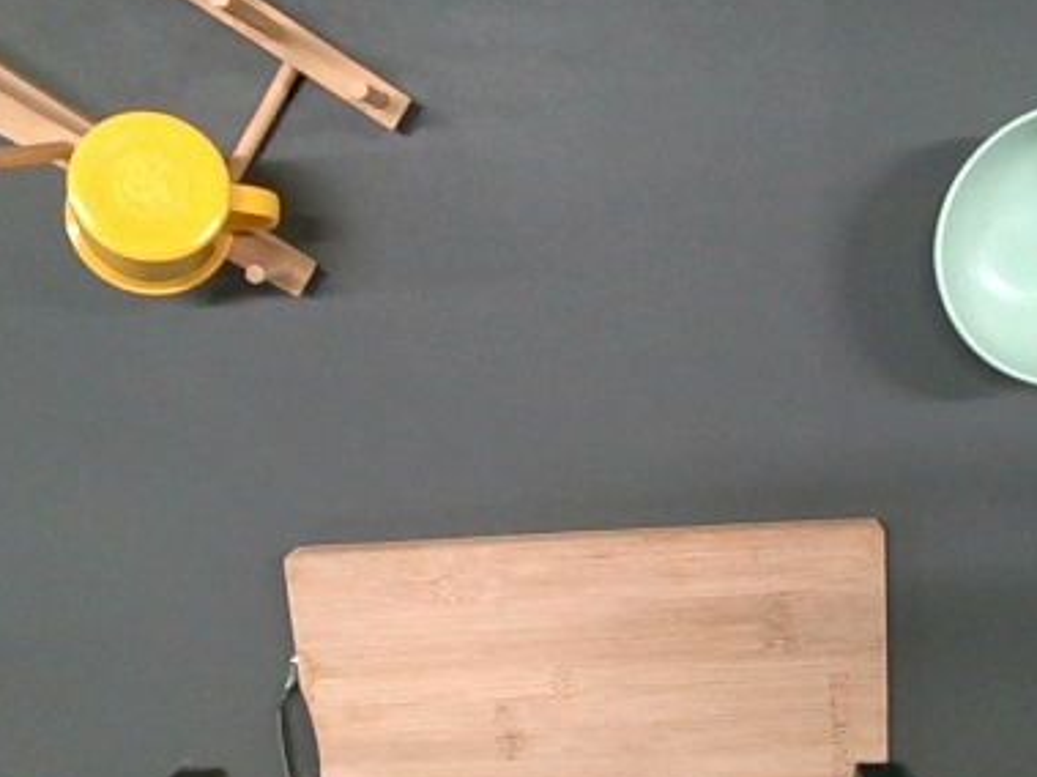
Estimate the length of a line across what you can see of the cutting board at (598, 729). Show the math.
Actual size: about 32.3 cm
Edge pixels: (319, 743), (884, 716)
Size in the image = sqrt((884 - 319)^2 + (743 - 716)^2) = 566 px
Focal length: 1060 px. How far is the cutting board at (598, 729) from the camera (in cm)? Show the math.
Depth = focal length * actual size / size in the image = 1060 * 32.3 / 566 = 60.5 cm
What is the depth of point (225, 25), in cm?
54.6
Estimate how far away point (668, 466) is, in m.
0.582
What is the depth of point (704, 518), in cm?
58.7
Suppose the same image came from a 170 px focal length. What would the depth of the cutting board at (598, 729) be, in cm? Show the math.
Depth = focal length * actual size / size in the image = 170 * 32.3 / 566 = 9.7 cm
